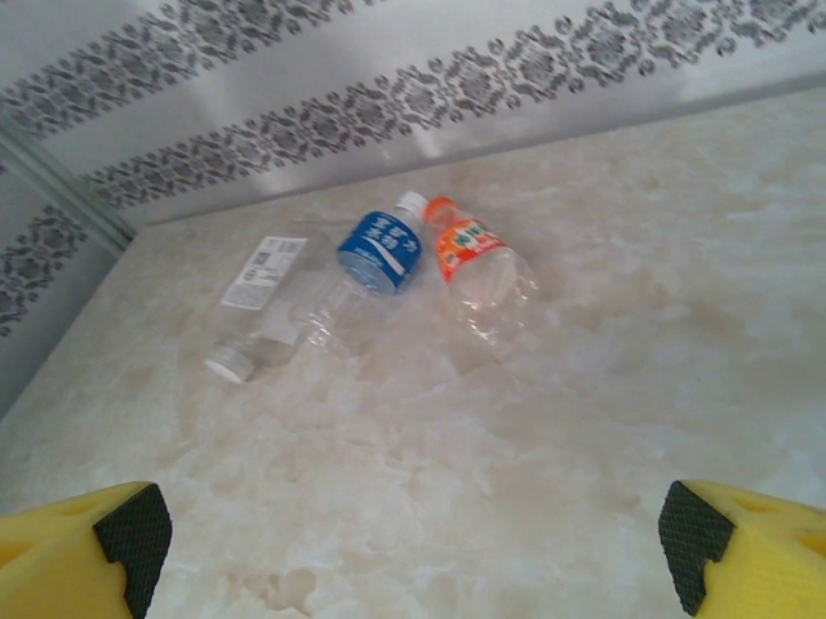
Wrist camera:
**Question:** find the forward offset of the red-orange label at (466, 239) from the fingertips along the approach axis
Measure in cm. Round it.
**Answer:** 29

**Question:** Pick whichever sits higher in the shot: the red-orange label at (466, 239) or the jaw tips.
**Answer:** the red-orange label at (466, 239)

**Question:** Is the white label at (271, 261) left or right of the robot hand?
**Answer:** left

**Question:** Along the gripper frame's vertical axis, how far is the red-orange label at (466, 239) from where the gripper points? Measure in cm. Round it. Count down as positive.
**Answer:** 4

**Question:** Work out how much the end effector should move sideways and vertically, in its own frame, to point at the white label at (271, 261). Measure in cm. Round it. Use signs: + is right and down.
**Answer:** -13, 9

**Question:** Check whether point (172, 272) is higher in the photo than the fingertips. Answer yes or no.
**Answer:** yes

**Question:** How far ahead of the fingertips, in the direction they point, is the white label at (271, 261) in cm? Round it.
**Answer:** 39

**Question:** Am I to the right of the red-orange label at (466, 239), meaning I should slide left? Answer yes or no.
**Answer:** no

